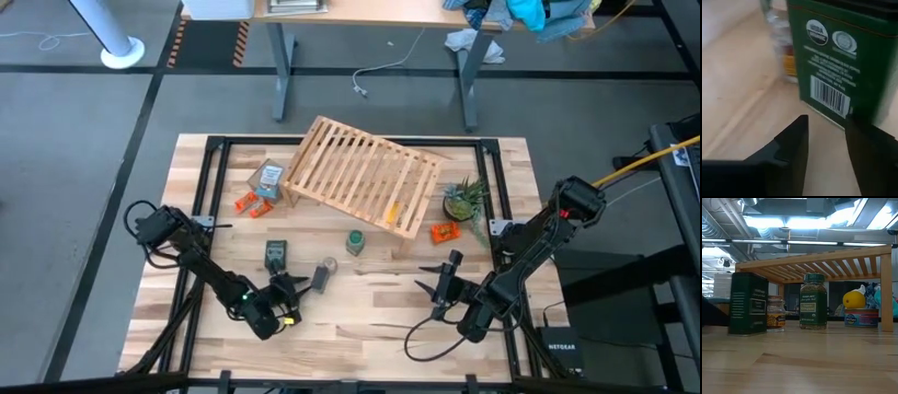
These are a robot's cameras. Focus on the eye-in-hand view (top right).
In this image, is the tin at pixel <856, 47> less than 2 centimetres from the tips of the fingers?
nope

